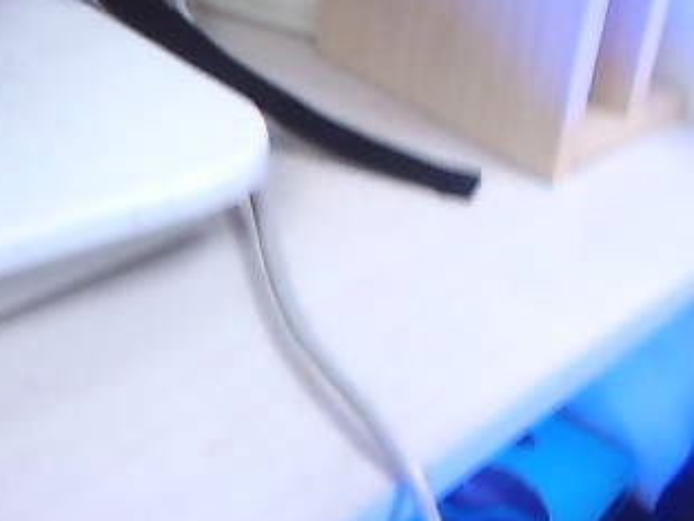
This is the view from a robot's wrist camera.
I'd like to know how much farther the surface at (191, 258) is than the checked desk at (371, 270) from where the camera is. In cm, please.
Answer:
not found
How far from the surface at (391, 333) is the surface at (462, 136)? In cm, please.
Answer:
approximately 18.0 cm
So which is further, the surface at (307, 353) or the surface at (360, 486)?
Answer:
the surface at (307, 353)
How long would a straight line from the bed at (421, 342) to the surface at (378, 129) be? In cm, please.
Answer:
not in view
